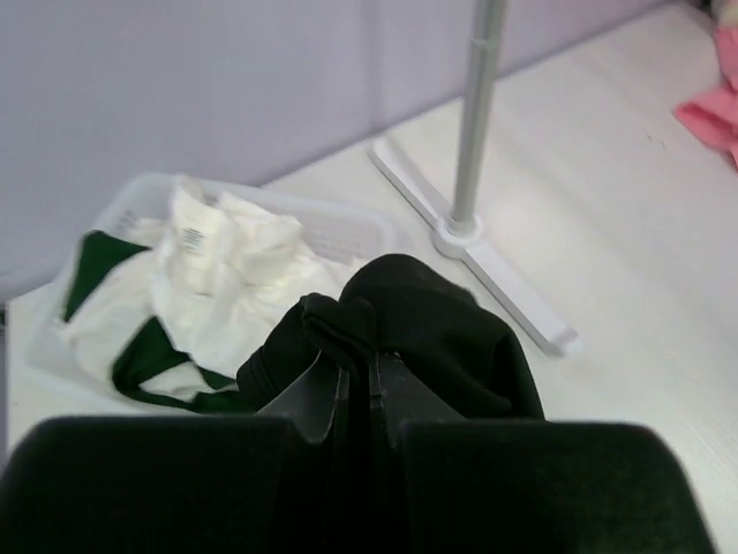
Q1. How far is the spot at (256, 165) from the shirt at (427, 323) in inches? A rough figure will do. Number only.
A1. 21

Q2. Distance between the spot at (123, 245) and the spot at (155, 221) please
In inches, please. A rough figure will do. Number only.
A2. 3

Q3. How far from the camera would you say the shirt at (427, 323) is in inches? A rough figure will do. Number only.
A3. 5

